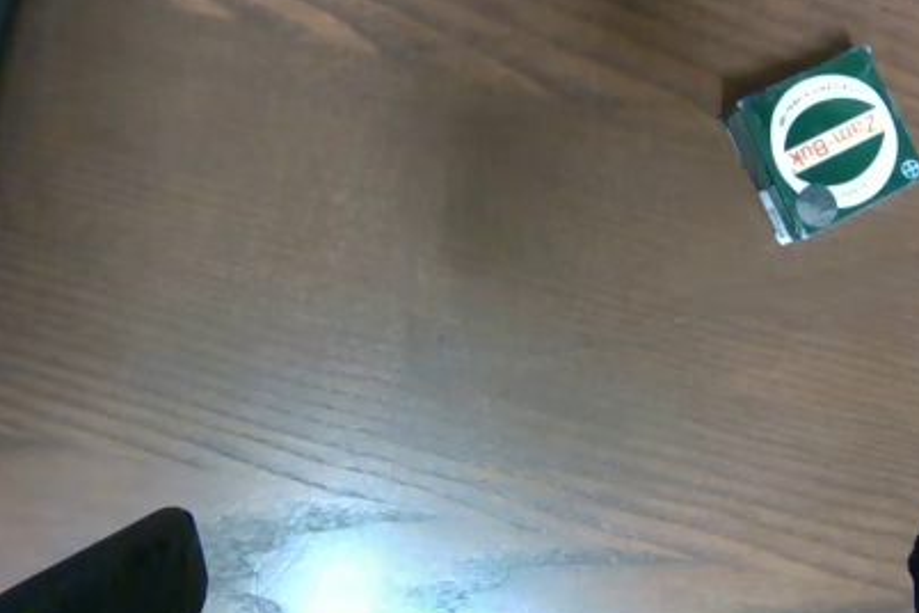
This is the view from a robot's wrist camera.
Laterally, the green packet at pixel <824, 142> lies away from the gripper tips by 11.2 cm right.
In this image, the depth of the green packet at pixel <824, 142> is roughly 30.5 cm.
